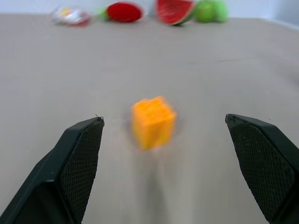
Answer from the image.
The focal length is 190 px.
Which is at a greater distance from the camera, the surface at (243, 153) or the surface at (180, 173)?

The surface at (180, 173).

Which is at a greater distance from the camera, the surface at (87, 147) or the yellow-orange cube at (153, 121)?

The yellow-orange cube at (153, 121).

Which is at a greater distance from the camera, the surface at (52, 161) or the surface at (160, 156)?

The surface at (160, 156).

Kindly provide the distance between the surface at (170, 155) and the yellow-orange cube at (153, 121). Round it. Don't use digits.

Five centimetres.

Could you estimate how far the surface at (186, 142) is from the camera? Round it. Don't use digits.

Twenty-one centimetres.

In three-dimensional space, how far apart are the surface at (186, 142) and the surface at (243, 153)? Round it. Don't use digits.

Twelve centimetres.

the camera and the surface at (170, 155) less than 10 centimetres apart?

No.

